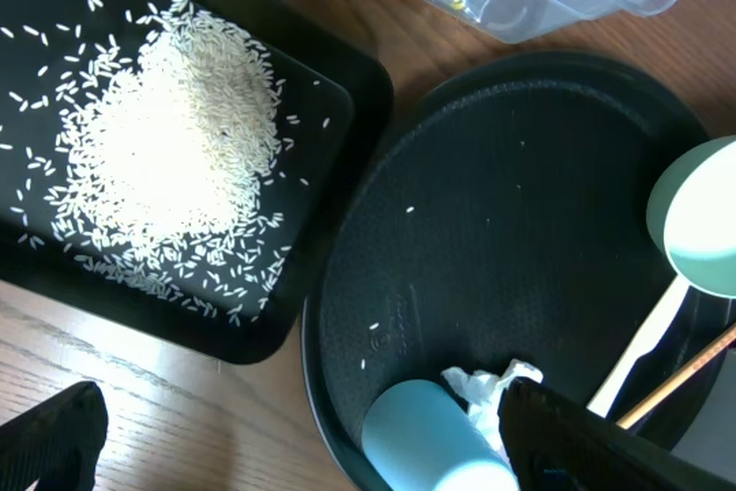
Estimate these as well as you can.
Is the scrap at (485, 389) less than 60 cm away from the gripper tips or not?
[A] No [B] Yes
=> [B]
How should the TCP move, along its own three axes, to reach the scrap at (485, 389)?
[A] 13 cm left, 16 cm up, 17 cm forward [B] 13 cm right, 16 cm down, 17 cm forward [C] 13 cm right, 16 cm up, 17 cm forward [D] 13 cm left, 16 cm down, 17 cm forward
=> [B]
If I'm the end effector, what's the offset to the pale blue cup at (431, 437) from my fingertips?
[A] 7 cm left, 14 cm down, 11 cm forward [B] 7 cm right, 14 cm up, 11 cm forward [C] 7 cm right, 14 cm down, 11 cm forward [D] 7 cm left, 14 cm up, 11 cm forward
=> [C]
